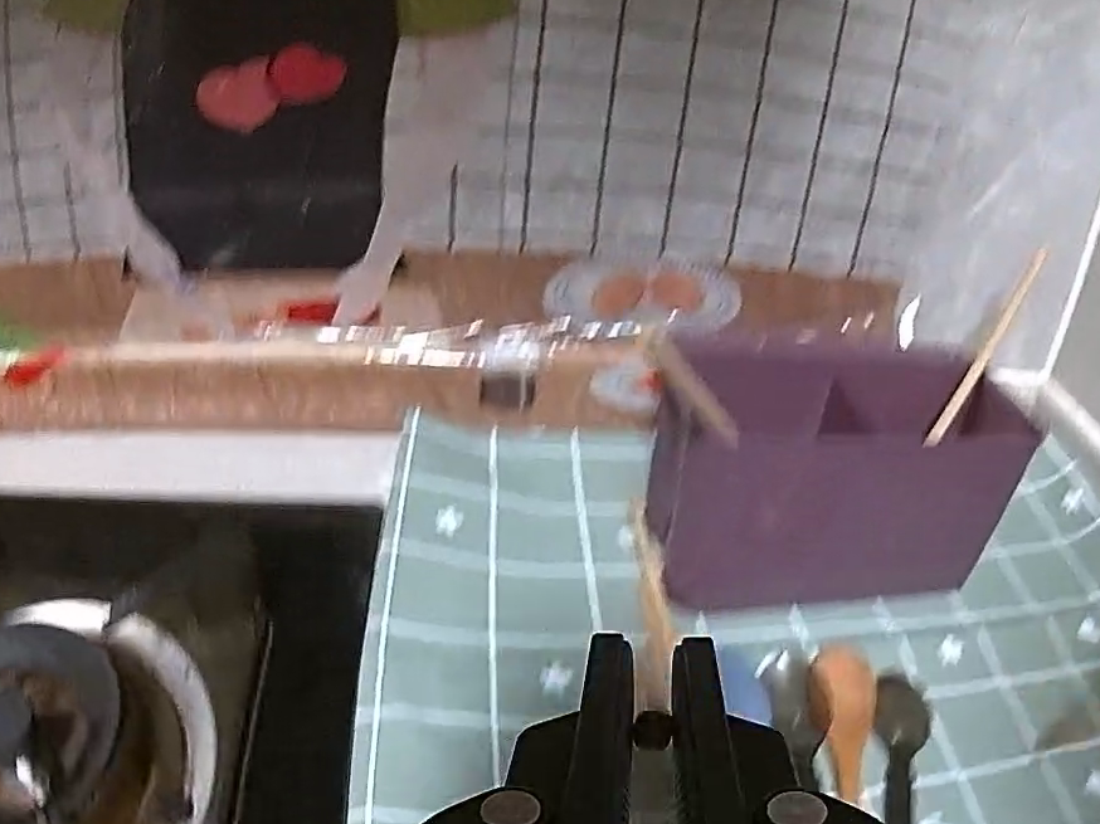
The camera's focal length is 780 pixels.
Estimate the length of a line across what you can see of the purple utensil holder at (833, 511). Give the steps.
Real span: about 13.7 cm
Edges: (839, 602), (848, 340)
Apparent span = sqrt((848 - 839)^2 + (602 - 340)^2) = 262 px
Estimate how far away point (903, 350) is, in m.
0.411
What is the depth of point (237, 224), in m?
0.385
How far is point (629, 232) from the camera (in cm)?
43.1
